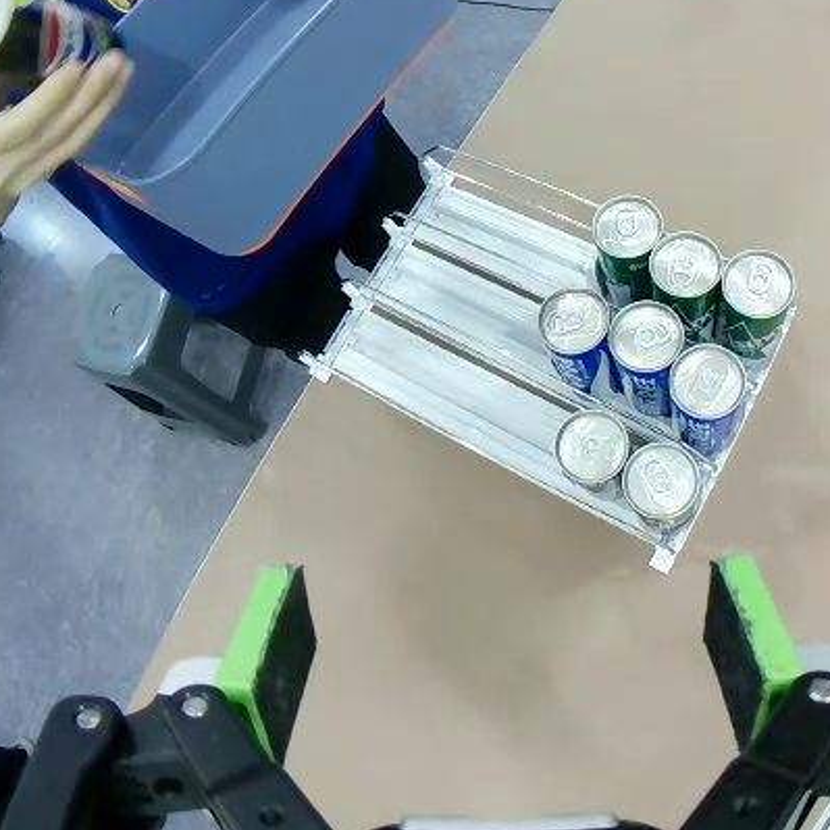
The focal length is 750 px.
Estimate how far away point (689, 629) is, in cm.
56.4
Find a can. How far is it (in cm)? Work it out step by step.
Position in the image: (643, 331)
Endpoints: (610, 349), (673, 363)
Size in pixels = sqrt((673 - 610)^2 + (363 - 349)^2) = 65 px
Real size: about 4.4 cm
Depth = focal length * real size / size in pixels = 750 * 4.4 / 65 = 50.8 cm
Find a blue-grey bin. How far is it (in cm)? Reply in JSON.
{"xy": [265, 107], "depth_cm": 43.6}
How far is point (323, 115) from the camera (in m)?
0.487
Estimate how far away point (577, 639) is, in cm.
58.1
